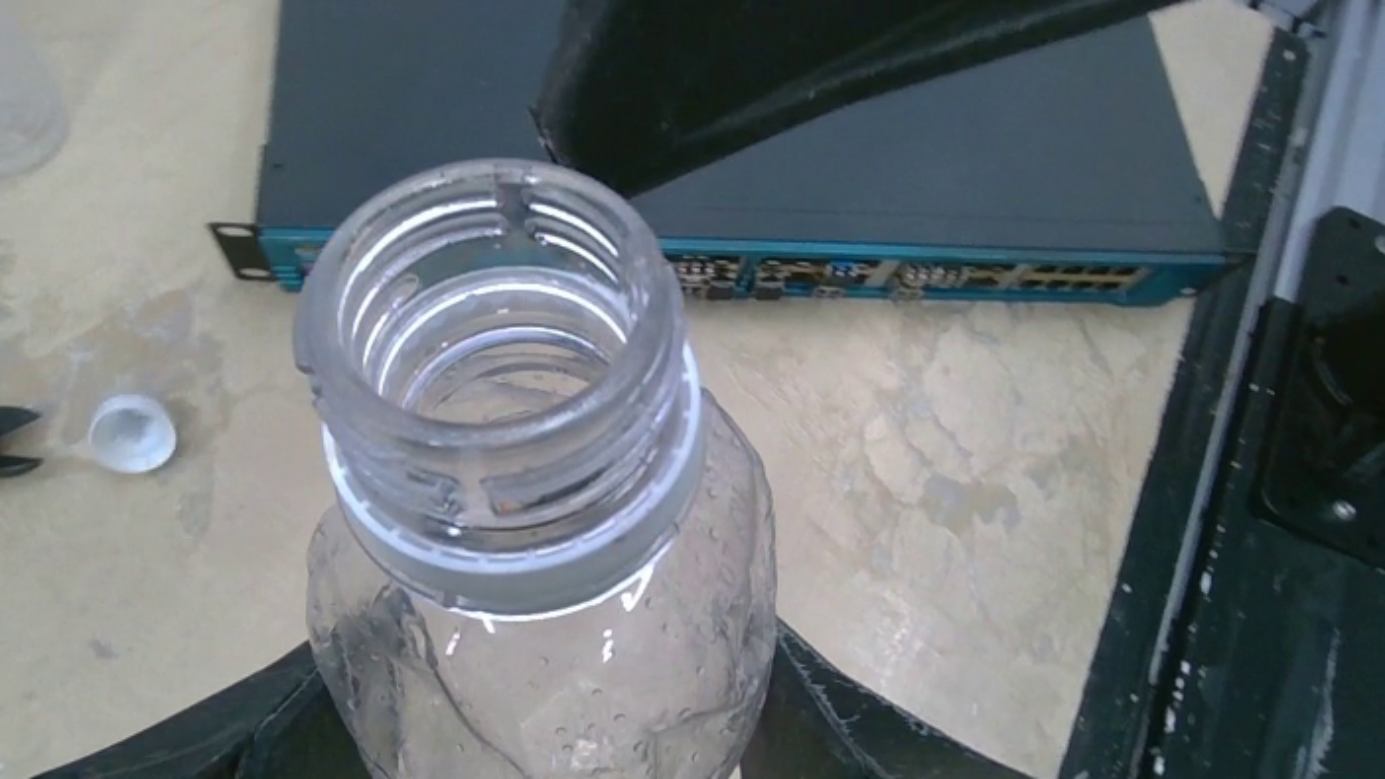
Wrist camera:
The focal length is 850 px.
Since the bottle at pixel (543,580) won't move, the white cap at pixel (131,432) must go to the right in the image to meet it.
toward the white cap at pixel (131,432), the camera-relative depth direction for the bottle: farther
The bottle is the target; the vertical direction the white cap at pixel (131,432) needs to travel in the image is down.
